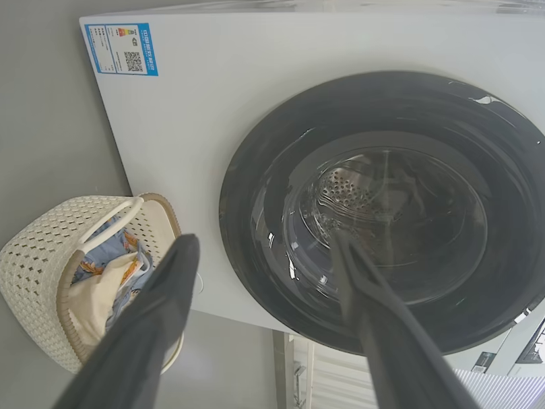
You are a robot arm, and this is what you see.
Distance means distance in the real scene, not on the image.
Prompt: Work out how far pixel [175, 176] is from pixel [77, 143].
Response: ~15.4 centimetres

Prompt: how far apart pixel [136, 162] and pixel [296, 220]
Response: 28.6 centimetres

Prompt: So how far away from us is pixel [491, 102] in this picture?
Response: Approximately 35.6 centimetres.

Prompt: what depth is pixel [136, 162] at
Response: It's about 55.1 centimetres away.

